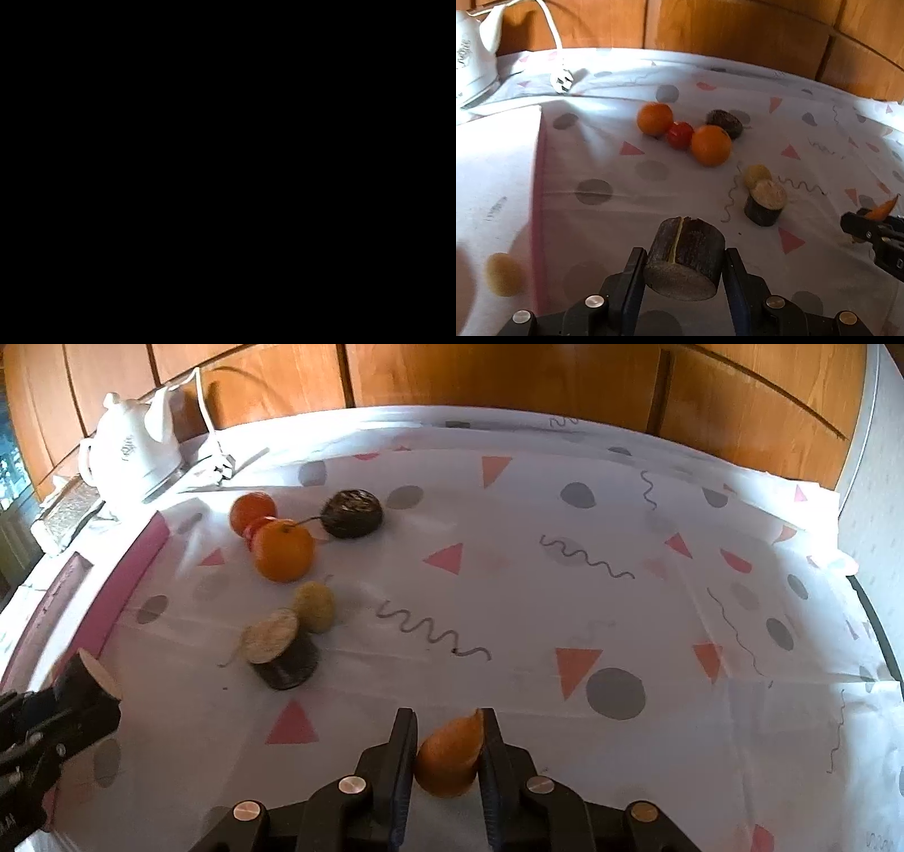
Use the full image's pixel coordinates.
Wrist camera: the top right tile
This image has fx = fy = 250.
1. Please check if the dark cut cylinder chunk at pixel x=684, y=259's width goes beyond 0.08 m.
Nope.
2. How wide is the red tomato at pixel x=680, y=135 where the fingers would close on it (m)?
0.025 m.
